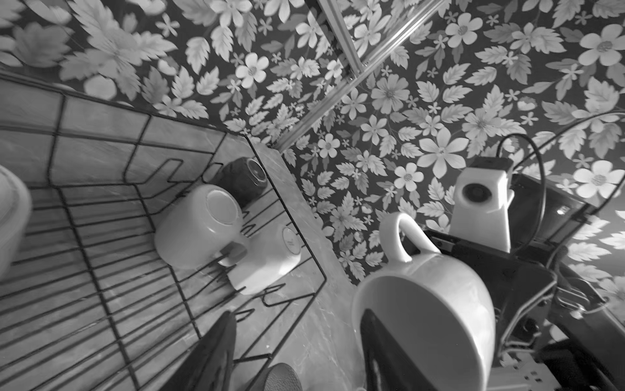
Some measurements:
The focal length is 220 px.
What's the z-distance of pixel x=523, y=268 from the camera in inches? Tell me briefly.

Pixel x=523, y=268 appears at a camera distance of 7.1 inches.

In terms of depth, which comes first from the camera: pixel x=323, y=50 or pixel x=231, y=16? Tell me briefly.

Of pixel x=323, y=50 and pixel x=231, y=16, the one in front from the camera's view is pixel x=231, y=16.

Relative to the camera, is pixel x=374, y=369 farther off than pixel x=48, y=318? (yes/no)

no

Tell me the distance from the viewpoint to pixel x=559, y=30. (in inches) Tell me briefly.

From the lens, pixel x=559, y=30 is about 22.3 inches away.

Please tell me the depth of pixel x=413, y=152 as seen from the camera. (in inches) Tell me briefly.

Seen from the camera, pixel x=413, y=152 lies at a depth of 28.8 inches.

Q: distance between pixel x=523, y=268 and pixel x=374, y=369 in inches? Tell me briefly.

Taking depth into account, pixel x=523, y=268 and pixel x=374, y=369 are 7.3 inches apart.

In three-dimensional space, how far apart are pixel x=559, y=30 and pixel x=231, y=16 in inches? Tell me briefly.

The vector from pixel x=559, y=30 to pixel x=231, y=16 has a length of 32.2 inches.

